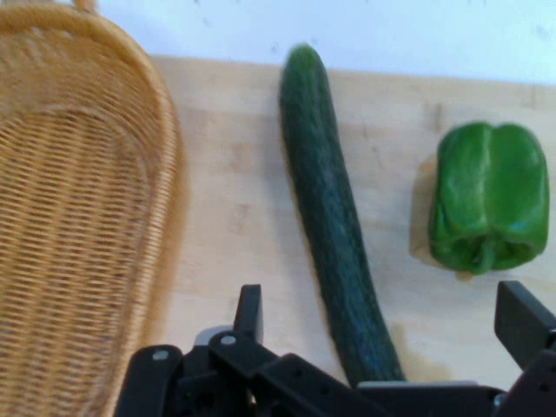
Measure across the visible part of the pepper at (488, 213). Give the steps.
Physical size ≈ 8.6 cm
Endpoints: (486, 272), (493, 126)
Apparent size = √((493 - 486)² + (272 - 126)²) = 146 px
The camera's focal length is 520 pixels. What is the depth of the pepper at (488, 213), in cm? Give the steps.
Distance = focal length · physical size / apparent size = 520 · 8.6 / 146 = 30.6 cm
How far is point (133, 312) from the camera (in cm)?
28.9
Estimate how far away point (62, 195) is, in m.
0.40
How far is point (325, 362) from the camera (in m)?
0.34
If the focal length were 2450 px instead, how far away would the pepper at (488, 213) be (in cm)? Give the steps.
Distance = focal length · physical size / apparent size = 2450 · 8.6 / 146 = 144.3 cm
